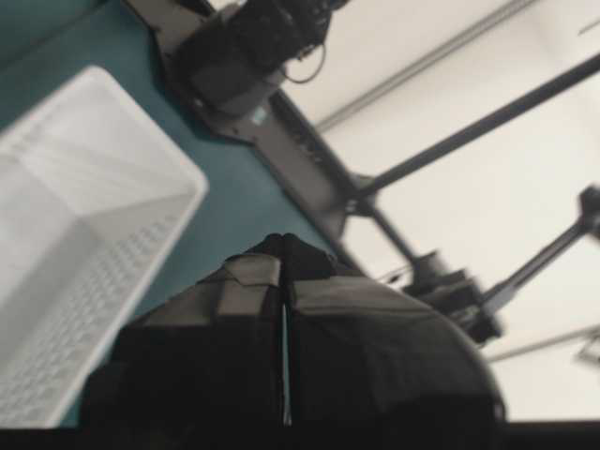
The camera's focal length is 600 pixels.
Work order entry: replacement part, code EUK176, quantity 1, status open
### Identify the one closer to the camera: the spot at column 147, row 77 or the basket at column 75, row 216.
the basket at column 75, row 216

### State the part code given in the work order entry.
The part code is EUK176.

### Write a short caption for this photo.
Wrist-camera view of a robot workspace

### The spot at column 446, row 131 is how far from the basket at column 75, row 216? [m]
roughly 1.040 m

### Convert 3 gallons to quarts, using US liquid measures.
12 quarts

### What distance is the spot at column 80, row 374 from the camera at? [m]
roughly 0.365 m

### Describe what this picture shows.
A tilted, slightly blurry view past dark gripper fingers shows a white plastic bin on a teal surface, with black mechanical equipment and bars against a pale background.

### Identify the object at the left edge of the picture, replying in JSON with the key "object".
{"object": "white plastic bin"}

